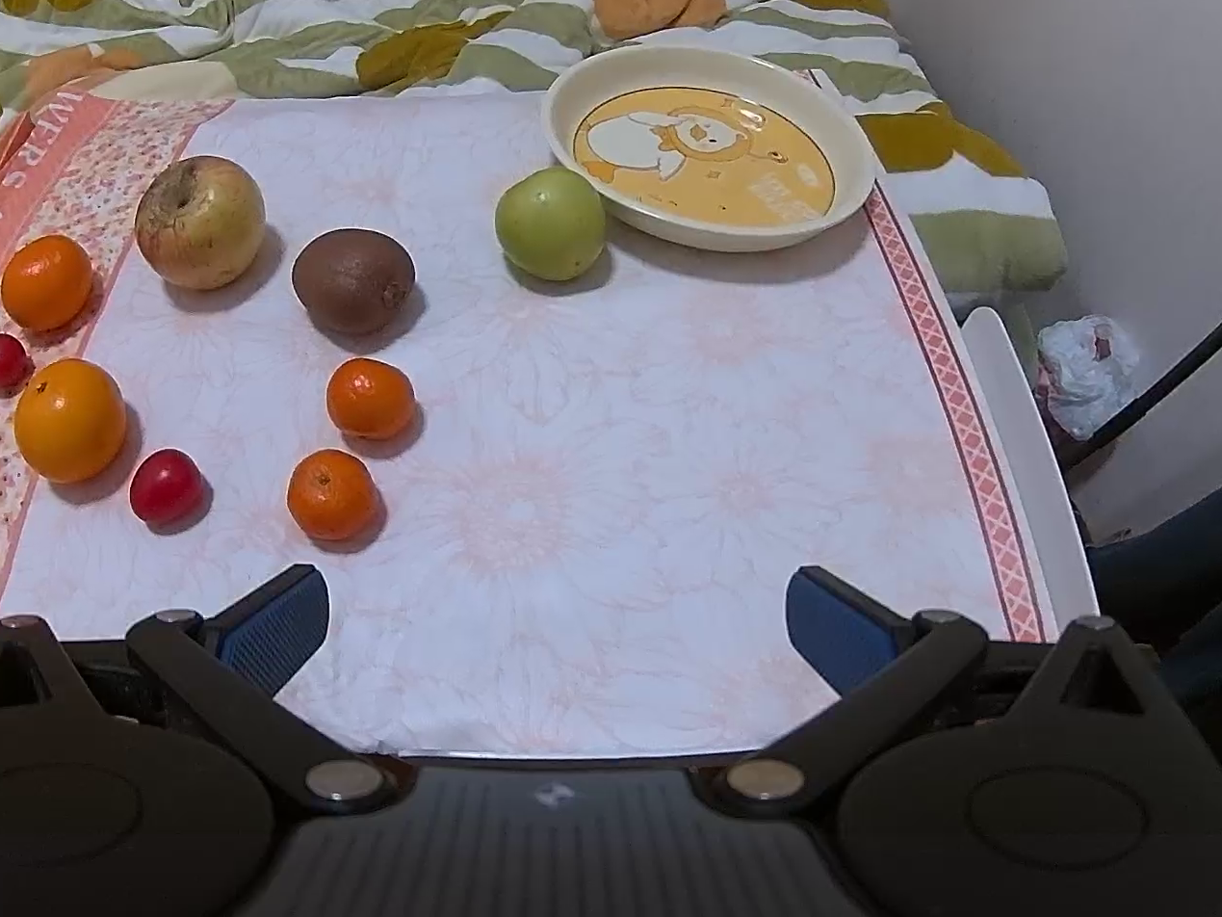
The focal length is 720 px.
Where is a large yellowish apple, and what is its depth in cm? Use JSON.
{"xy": [202, 211], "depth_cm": 32.0}
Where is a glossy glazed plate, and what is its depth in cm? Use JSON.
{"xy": [715, 150], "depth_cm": 42.6}
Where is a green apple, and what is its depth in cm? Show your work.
Position in the image: (550, 220)
Endpoints: (527, 176), (577, 275)
Span in pixels = √((577 − 527)² + (275 − 176)²) = 111 px
Physical span ≈ 5.4 cm
Distance = focal length × physical span / span in pixels = 720 × 5.4 / 111 = 35.0 cm
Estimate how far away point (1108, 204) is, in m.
0.670
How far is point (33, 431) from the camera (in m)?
0.262
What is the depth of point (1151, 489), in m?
0.610
